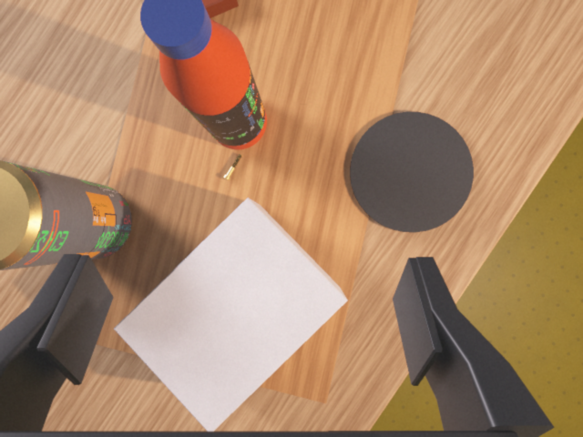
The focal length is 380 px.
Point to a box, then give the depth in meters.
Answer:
(230, 314), 0.263 meters

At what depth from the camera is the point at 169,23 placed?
173 mm

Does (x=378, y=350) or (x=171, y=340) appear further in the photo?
(x=378, y=350)

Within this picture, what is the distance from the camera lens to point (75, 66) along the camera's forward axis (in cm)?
34.8

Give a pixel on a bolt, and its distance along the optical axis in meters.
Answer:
(232, 167), 0.331 meters

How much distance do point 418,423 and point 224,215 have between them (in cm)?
107.7

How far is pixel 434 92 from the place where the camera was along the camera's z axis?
33.3 cm

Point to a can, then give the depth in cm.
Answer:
[57,218], 23.4 cm

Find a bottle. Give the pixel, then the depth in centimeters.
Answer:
[206,70], 19.9 centimeters

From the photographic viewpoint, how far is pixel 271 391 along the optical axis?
0.33m

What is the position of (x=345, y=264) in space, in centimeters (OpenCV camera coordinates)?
(4.7, 4.0, 32.8)

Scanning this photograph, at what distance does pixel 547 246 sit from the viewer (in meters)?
1.12

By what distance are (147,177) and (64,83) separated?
11.9 cm

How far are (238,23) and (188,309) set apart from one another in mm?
253

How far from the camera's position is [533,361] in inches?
43.53

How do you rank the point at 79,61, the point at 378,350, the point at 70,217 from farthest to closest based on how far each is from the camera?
the point at 79,61 > the point at 378,350 > the point at 70,217

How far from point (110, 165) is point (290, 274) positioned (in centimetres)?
20.1

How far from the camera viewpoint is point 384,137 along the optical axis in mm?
327

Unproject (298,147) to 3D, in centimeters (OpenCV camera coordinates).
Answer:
(0.6, -6.3, 33.4)

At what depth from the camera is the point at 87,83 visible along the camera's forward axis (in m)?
0.35

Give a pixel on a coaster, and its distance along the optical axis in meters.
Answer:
[411,172], 0.325 meters

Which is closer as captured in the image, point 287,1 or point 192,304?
point 192,304
